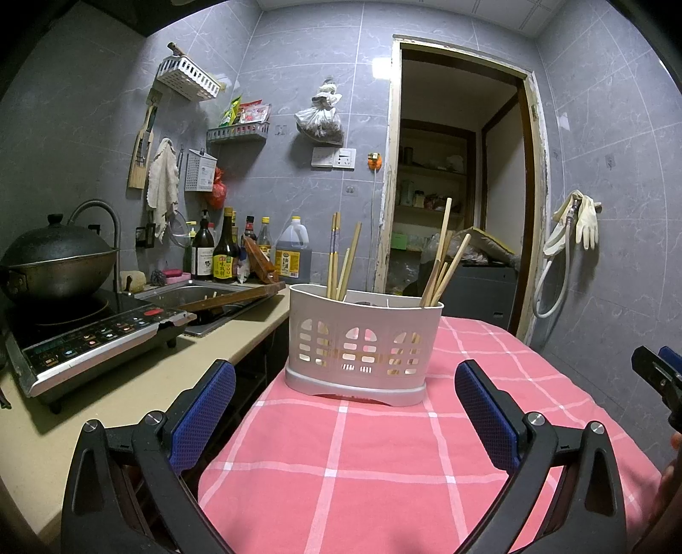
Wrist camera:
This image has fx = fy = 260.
- farther from camera: the pink tablecloth seen at (383, 468) or the white perforated utensil holder seen at (365, 341)? Tell me briefly.
- The white perforated utensil holder is the more distant one.
- farther from camera: the spot at pixel (262, 191) or the spot at pixel (469, 223)? Tell me briefly.
- The spot at pixel (469, 223) is the more distant one.
- farther from camera: the spot at pixel (403, 107) or the spot at pixel (307, 469)? Tell me briefly.
- The spot at pixel (403, 107) is the more distant one.
- farther from camera: the spot at pixel (559, 298) or the spot at pixel (139, 170)? Tell me briefly.
- The spot at pixel (559, 298) is the more distant one.
- The pink tablecloth seen at (383, 468) from the white perforated utensil holder seen at (365, 341), distance? Give it in cm. Tell me briefly.
- 14.1 cm or so.
- In this photo, does the spot at pixel (565, 249) lie less than 200 cm from the point the shot was taken from? (Y/N)
- Y
- Please compute the straight-line distance between the spot at pixel (559, 298) and the spot at pixel (403, 107). Give it in cm. Tell me briefly.
- Somewhere around 203.6 cm.
